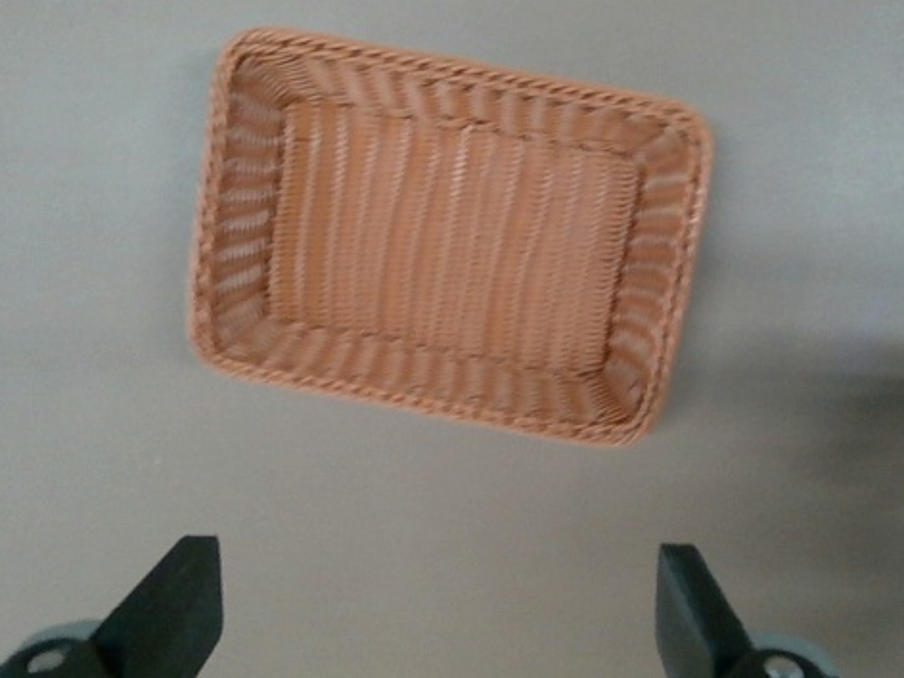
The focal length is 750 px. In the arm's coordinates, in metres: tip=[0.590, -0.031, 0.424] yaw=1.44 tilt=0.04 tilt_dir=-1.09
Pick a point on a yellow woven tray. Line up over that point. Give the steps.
Yellow woven tray: at (439, 236)
Where the gripper would land: (493, 322)
Error right in the picture ≈ -0.040 m
Error up in the picture ≈ 0.067 m
Picture right, in the arm's axes = (cos(yaw), sin(yaw)) = (cos(1.44), sin(1.44)) = (0.130, 0.991)
Picture up, in the arm's axes = (-sin(yaw), cos(yaw)) = (-0.991, 0.130)
Move = error right * picture right + error up * picture up = -0.040 * (0.130, 0.991) + 0.067 * (-0.991, 0.130) = (-0.072, -0.031) m
Target = tip + move = (0.590, -0.031) + (-0.072, -0.031) = (0.518, -0.062) m
Distance to move = sqrt((-0.072)^2 + (-0.031)^2) = 0.078 m
Already lined up (within 0.02 m)? 0.078 >= 0.02, so no
